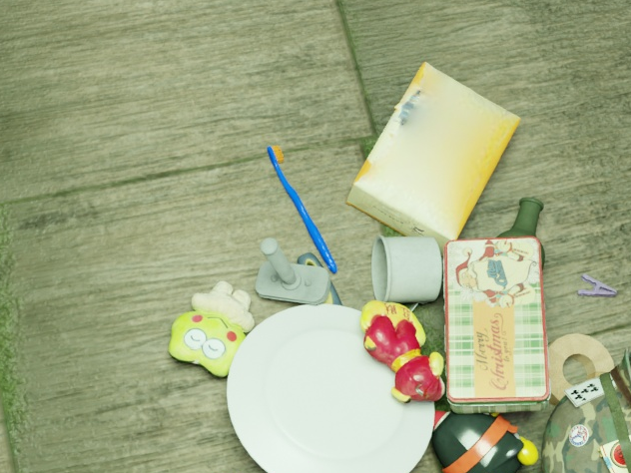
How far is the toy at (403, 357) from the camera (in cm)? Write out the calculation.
Opposite edges: (374, 300), (433, 402)
True span ≈ 13.4 cm
Span in pixels = √((433 − 374)² + (402 − 300)²) = 118 px
Focal length ≈ 920 px
Depth = focal length × true span / span in pixels = 920 × 13.4 / 118 = 104.5 cm
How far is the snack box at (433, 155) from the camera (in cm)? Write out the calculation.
Opposite edges: (473, 90), (395, 230)
True span ≈ 20.0 cm
Span in pixels = √((473 − 395)² + (230 − 90)²) = 160 px
Depth = focal length × true span / span in pixels = 920 × 20.0 / 160 = 115.0 cm
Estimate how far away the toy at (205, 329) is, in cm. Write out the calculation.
Opposite edges: (229, 283), (186, 363)
True span ≈ 10.7 cm
Span in pixels = √((229 − 186)² + (363 − 283)²) = 91 px
Depth = focal length × true span / span in pixels = 920 × 10.7 / 91 = 108.2 cm
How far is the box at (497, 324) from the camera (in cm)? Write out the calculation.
Opposite edges: (490, 238), (499, 412)
True span ≈ 19.9 cm
Span in pixels = √((499 − 490)² + (412 − 238)²) = 174 px
Depth = focal length × true span / span in pixels = 920 × 19.9 / 174 = 105.2 cm
